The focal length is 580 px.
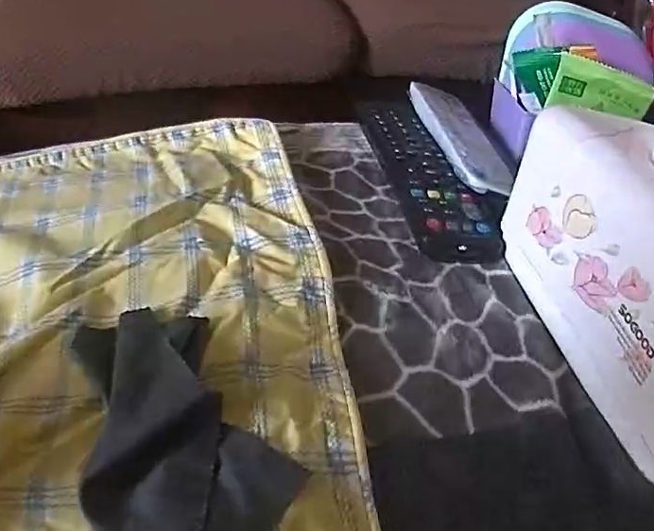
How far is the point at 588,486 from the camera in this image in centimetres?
21.1

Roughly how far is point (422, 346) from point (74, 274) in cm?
17.2

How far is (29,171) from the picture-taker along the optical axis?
364 mm

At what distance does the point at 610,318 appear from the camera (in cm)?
23.2

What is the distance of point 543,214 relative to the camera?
27.6cm

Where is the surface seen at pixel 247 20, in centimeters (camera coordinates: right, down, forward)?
(-9.2, -36.8, 81.2)

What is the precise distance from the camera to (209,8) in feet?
2.640

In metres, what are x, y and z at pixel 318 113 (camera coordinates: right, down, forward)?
(-0.002, -0.244, 0.921)

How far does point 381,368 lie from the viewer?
251 mm

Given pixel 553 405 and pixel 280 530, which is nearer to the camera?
pixel 280 530

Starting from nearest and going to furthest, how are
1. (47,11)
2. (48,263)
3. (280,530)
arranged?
(280,530)
(48,263)
(47,11)

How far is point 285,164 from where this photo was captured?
363 mm

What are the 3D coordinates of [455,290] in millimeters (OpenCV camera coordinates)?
(67, 10, 297)

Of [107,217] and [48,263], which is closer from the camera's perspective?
[48,263]

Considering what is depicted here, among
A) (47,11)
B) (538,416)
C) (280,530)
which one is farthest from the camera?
(47,11)

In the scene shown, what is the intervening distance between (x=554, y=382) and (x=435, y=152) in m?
0.184

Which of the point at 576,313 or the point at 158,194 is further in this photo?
the point at 158,194

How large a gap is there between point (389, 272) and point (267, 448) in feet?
0.433

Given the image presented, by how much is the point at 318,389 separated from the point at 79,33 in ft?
2.444

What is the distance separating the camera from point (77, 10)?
78.2 cm

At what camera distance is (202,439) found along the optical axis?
19.3 cm

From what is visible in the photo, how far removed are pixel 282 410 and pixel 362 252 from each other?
12.1cm

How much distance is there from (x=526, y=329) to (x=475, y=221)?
0.071 m
